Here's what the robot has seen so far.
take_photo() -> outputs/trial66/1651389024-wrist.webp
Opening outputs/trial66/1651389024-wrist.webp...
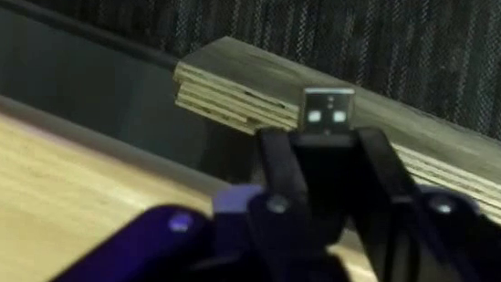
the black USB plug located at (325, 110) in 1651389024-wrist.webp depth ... 0.168 meters.
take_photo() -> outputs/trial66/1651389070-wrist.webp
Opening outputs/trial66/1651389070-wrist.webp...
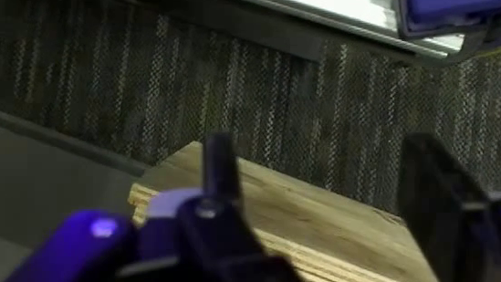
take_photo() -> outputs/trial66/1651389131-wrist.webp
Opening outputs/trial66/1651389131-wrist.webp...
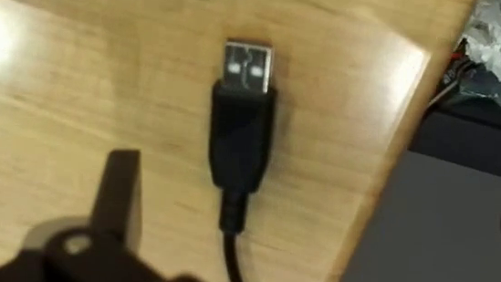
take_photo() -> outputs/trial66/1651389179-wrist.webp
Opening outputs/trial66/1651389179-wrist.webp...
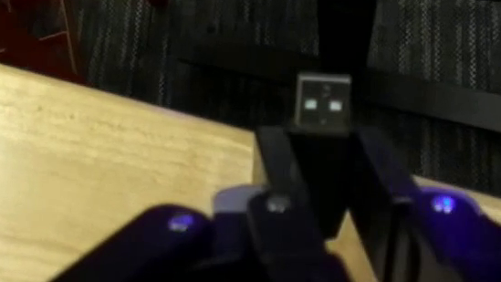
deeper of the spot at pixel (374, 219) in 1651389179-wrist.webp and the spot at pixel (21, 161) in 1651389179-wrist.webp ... The spot at pixel (21, 161) in 1651389179-wrist.webp.
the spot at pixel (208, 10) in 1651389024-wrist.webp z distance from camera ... 1.185 meters.
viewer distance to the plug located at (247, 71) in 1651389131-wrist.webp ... 0.172 meters.
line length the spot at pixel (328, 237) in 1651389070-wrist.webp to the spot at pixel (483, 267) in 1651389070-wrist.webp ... 0.526 meters.
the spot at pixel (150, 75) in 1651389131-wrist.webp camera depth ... 0.180 meters.
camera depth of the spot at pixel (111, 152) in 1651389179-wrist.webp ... 0.218 meters.
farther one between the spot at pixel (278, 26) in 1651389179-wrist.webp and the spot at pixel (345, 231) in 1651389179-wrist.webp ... The spot at pixel (278, 26) in 1651389179-wrist.webp.
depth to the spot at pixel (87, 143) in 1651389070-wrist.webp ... 1.181 meters.
